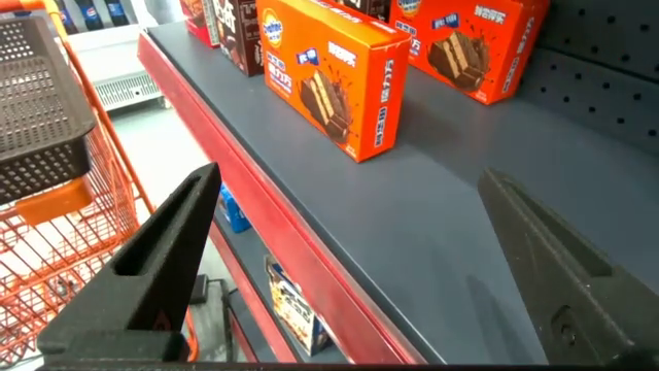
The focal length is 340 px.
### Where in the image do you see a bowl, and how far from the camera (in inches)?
I can't see the bowl here.

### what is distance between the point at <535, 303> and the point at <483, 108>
13.0 in

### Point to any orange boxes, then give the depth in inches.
<335, 76>, 11.8 in

